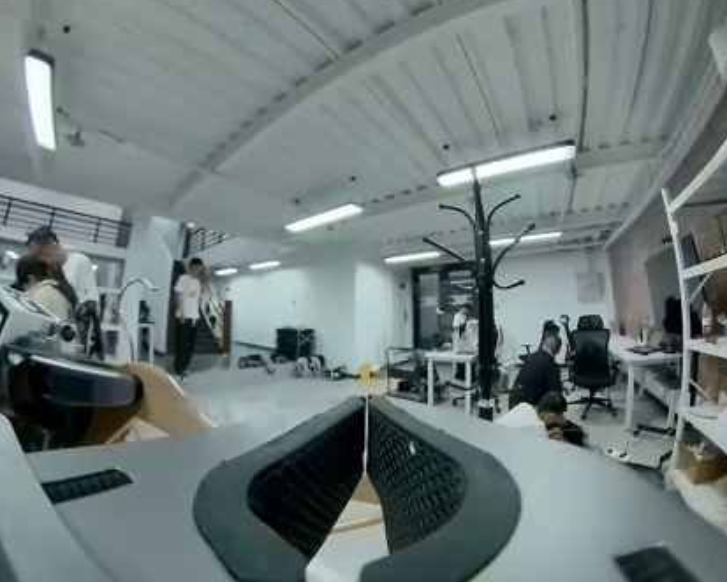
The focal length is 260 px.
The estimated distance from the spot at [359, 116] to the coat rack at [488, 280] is 1.9m.
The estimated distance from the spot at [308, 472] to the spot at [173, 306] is 6.3m.
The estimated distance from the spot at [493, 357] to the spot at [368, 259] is 4.5m.
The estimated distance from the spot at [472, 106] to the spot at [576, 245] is 4.3m.
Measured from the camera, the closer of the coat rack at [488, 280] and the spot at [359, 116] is the coat rack at [488, 280].
